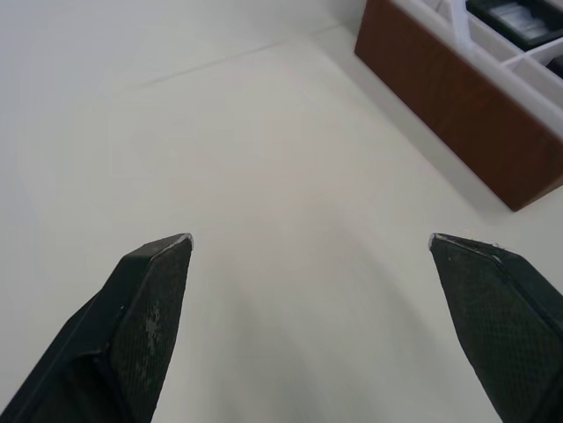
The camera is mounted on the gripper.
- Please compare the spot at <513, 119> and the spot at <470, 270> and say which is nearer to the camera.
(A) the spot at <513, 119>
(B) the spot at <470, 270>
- B
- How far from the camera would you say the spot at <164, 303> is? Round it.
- 3 in.
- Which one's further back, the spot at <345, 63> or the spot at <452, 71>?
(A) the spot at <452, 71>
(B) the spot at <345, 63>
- B
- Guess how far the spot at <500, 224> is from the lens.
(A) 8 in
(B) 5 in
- A
